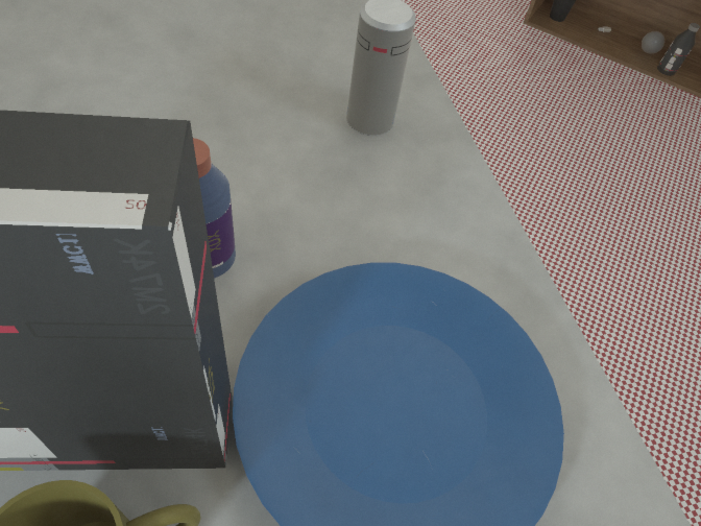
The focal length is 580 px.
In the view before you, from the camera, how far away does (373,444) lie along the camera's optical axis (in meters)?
0.433

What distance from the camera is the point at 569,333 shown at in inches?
20.19

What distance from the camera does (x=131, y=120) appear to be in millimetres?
221

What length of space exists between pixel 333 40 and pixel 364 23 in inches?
8.18

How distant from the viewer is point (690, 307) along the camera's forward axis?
1.413 meters

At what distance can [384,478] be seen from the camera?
16.49 inches

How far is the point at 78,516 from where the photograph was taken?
1.194 feet

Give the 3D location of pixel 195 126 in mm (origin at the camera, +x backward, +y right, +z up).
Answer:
(-614, -164, 144)

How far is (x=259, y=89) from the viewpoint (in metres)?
0.660

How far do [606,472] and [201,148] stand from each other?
1.280 ft

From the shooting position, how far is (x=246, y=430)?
41.2 cm

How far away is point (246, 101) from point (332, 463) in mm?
408

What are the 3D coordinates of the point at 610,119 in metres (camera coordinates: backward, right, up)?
(-1.810, 0.814, 0.449)

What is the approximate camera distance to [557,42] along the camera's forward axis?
2031 mm

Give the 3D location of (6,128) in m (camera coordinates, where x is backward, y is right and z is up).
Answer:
(-0.212, -0.125, 0.049)

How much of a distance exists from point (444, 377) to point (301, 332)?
4.79 inches
